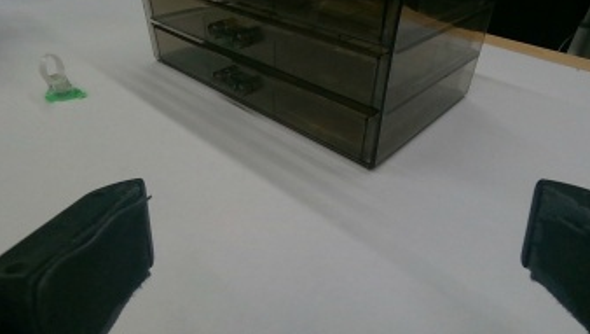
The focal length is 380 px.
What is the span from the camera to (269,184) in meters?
0.209

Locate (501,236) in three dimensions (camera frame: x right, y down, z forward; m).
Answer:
(0.099, 0.033, 0.178)

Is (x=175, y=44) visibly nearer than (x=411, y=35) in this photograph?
No

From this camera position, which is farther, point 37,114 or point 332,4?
point 37,114

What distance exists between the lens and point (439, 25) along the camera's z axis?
0.202 m

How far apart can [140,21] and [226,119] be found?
249 millimetres

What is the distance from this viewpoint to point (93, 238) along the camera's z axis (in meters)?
0.066

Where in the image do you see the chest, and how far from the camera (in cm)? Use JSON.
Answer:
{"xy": [309, 46], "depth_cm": 21.1}

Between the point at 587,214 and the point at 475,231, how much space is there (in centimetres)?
11.8

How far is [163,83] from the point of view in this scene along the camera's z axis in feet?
1.013

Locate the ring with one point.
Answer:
(56, 76)

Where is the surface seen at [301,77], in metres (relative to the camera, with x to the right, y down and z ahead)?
(0.004, -0.053, 0.225)

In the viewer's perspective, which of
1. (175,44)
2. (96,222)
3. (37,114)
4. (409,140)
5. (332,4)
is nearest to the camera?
(96,222)

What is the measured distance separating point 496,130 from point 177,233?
21.4cm

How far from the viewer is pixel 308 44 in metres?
0.211

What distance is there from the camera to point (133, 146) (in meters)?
0.238

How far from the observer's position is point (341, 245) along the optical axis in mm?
175

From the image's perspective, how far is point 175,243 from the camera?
0.176 metres

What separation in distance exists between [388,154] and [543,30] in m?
1.512
